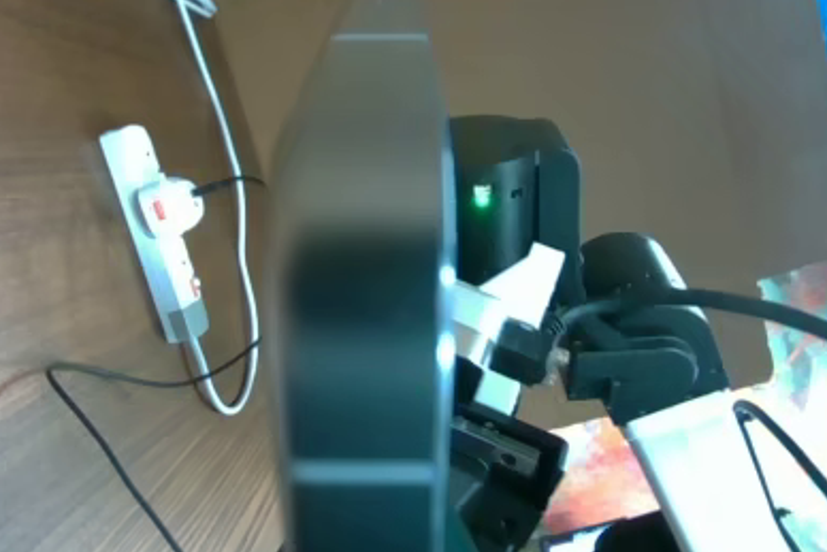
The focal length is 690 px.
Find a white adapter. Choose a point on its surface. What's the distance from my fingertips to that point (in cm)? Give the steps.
Where the fingertips would meet: at (376, 521), depth ≈ 9.5 cm
White adapter: at (160, 207), depth ≈ 60.4 cm
Ahead = object depth - fingertip depth = 60.4 - 9.5 = 50.9 cm
Right of the fingertips ≈ -19.3 cm
Down from the fingertips ≈ -9.4 cm
Total distance = √(ahead² + right² + down²) = √(50.9² + (-19.3)² + (-9.4)²) = 55.2 cm
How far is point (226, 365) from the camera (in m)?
0.752
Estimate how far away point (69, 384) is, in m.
0.500
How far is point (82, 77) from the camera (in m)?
0.615
